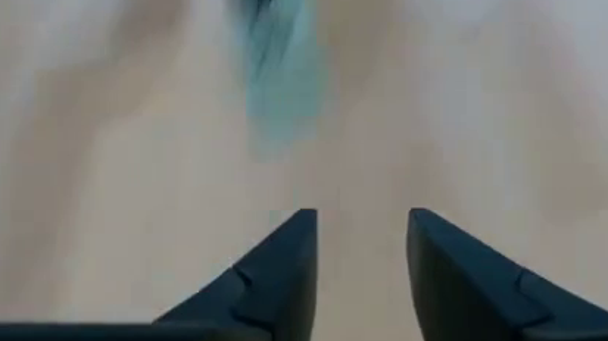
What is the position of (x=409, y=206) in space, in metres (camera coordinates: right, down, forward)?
(0.055, 0.019, 0.248)

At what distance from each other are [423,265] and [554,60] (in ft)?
0.810

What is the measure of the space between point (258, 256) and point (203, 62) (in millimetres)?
243

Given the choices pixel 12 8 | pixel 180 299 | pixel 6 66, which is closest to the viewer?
pixel 180 299

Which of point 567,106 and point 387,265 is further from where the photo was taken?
point 567,106

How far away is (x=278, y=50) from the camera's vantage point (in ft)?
0.993

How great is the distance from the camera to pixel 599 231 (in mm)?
235

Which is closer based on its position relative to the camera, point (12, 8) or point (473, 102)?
point (473, 102)

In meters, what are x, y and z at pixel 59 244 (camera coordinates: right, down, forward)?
(-0.125, 0.038, 0.249)

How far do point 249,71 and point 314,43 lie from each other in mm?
46

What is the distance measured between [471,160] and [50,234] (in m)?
0.226

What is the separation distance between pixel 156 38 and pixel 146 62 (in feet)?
0.067

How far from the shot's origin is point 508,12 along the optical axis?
30.8 cm

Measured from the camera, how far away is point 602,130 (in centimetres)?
26.2

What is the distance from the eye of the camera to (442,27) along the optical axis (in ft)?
1.001

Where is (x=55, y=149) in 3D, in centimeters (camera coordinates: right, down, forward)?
(-14.3, -1.3, 27.7)

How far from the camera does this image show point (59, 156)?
0.274m

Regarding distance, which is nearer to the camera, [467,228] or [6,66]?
[467,228]

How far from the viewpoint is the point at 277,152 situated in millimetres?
268

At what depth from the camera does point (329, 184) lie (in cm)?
25.6

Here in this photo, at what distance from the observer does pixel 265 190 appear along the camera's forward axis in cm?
25.7

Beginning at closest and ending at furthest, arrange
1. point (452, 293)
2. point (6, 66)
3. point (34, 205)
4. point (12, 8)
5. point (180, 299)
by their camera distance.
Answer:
1. point (452, 293)
2. point (180, 299)
3. point (34, 205)
4. point (6, 66)
5. point (12, 8)
